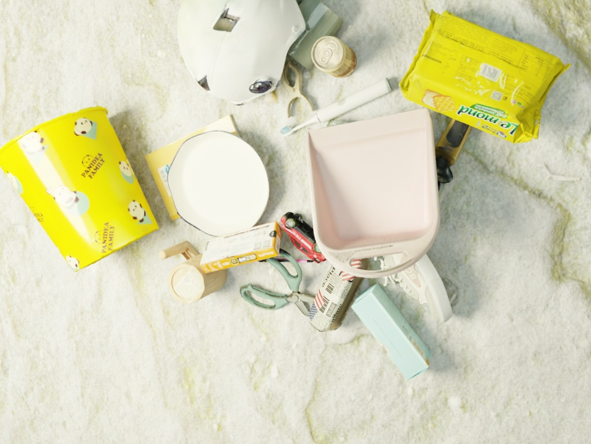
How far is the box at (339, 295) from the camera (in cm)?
110.5
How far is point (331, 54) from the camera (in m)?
1.006
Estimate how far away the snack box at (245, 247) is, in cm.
112.4
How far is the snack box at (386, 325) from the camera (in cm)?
110.2
